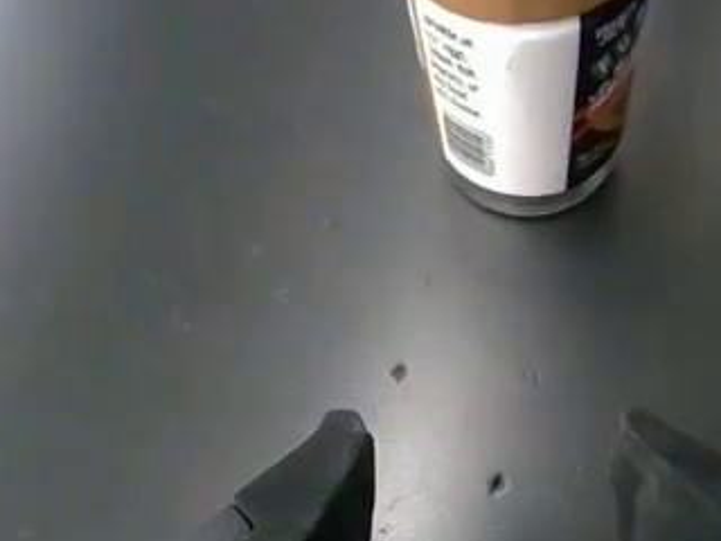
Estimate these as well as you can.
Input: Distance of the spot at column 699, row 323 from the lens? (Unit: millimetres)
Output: I'd estimate 208 mm.
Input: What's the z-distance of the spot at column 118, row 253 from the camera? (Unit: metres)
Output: Its depth is about 0.262 m.
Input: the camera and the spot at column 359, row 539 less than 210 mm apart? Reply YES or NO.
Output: YES
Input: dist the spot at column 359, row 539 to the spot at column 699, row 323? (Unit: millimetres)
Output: Approximately 158 mm.
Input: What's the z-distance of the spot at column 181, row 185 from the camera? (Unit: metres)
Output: 0.268 m, roughly.
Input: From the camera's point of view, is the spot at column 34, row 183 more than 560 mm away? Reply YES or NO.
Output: NO
